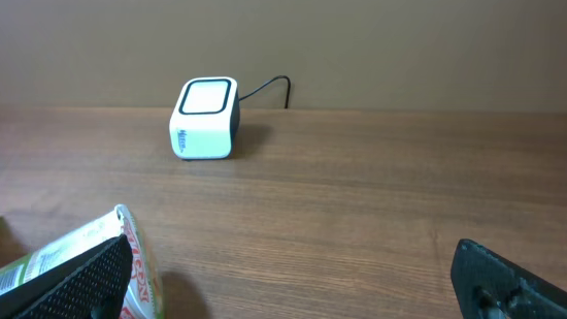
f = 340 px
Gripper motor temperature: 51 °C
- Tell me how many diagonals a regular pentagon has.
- A regular pentagon has five diagonals.
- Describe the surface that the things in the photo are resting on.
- They are resting on a brown wood-grain tabletop.
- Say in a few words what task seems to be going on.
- Possibly handling a packaged item
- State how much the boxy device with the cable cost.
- I can't tell its price from the photo.
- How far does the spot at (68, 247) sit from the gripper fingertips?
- 0.217 m
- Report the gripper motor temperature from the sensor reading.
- The gripper motor temperature is 51 °C.
